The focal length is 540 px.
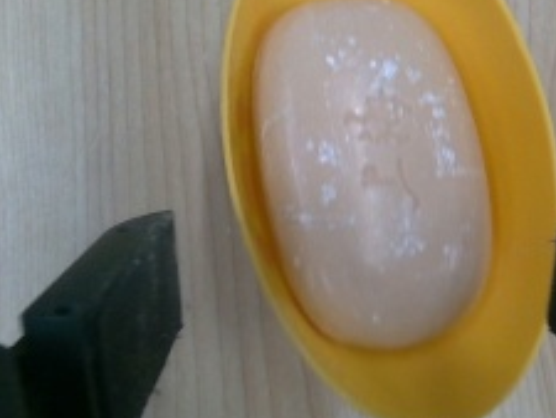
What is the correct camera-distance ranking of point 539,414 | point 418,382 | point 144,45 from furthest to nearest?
point 144,45, point 539,414, point 418,382

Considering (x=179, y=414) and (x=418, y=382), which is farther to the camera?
(x=179, y=414)

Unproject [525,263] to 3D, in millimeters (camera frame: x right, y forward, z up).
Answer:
(62, 129, -14)

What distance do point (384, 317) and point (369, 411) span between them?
0.071ft

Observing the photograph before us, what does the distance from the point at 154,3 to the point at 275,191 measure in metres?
0.10

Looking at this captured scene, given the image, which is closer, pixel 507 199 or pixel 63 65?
pixel 507 199

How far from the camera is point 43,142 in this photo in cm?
18.5

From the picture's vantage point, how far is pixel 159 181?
0.595 feet

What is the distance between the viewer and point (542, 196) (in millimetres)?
131

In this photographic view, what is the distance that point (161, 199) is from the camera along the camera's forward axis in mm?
180

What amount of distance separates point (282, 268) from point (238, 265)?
0.164ft

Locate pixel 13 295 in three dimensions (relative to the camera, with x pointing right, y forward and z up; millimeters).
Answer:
(-84, 179, -28)

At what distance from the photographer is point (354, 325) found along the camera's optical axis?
0.13 metres

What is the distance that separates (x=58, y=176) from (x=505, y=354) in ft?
0.48

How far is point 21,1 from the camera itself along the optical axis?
19.2 centimetres

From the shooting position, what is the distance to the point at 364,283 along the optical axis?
12.5 cm

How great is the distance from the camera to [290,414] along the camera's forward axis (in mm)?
170
